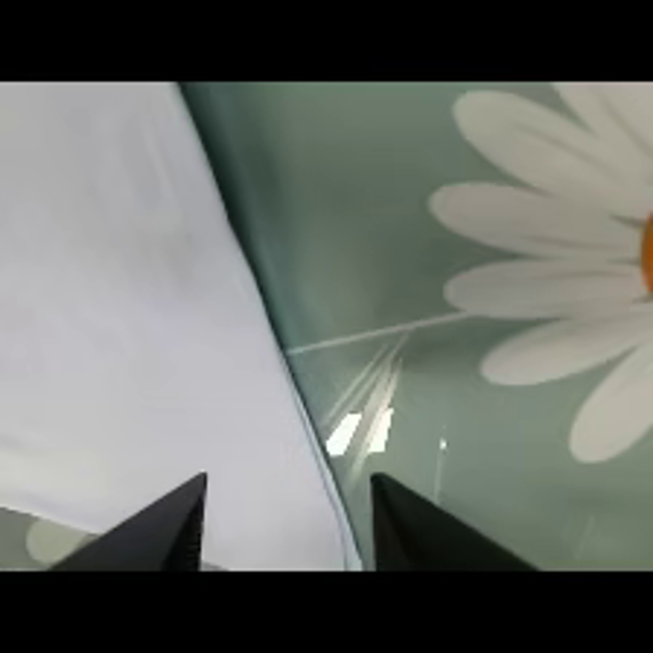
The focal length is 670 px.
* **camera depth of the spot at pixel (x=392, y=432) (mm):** 208
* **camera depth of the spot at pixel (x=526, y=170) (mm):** 139
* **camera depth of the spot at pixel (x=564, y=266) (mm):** 149
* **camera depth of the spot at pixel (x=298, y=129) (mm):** 163
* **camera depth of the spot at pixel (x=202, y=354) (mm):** 229
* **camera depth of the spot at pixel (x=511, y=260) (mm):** 155
